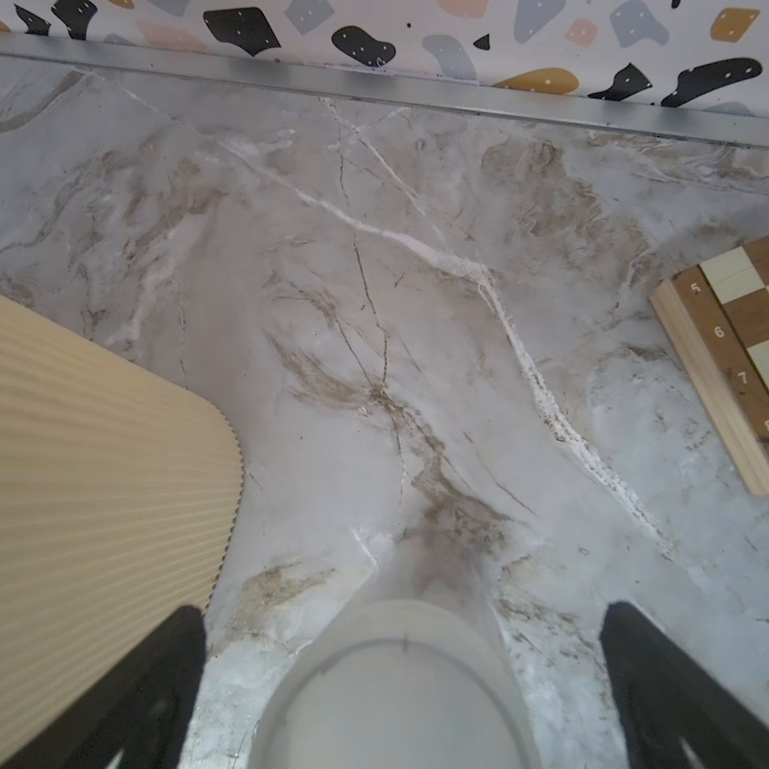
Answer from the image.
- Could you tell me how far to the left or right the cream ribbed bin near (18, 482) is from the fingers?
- 0.106 m left to line up with the cream ribbed bin near (18, 482).
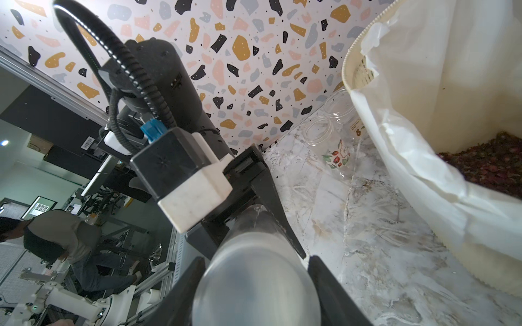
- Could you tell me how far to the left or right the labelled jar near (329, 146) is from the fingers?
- 0.146 m right to line up with the labelled jar near (329, 146).
